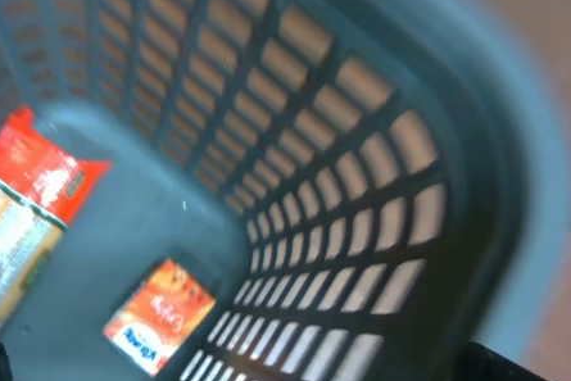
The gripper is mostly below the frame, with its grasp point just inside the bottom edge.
Should the TCP slide left or right to align with the basket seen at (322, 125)?
Right.

How far must I push the gripper forward so the fingertips line up with the basket?
0.152 m.

I want to point straight at the basket. In my camera view, up or down?
Up.

